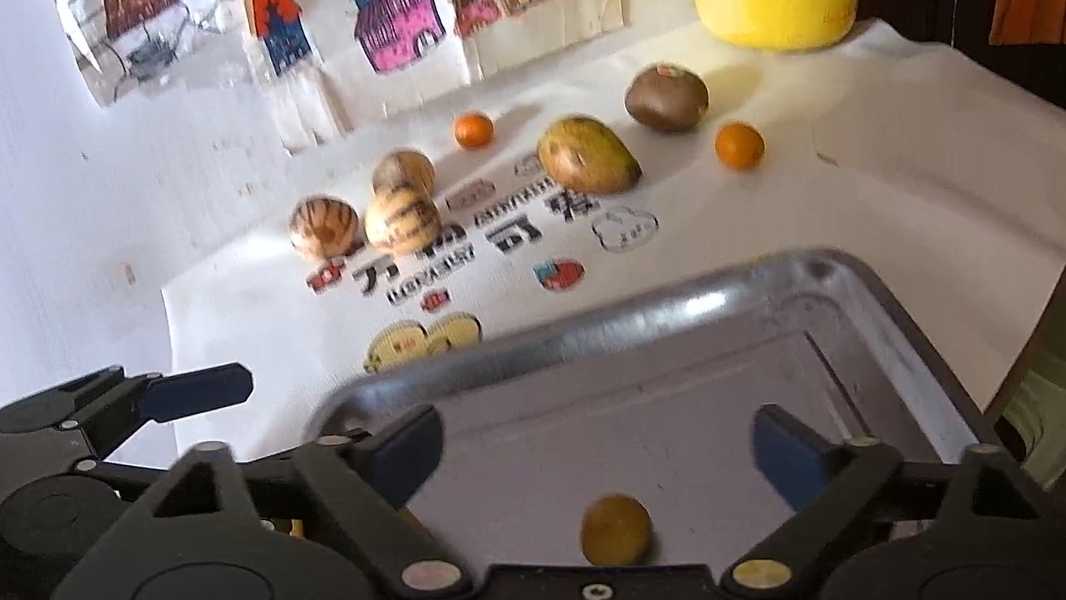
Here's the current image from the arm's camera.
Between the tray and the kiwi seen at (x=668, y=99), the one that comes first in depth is the tray.
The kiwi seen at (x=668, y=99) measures 0.062 metres across.
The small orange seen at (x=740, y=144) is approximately 0.034 metres in width.
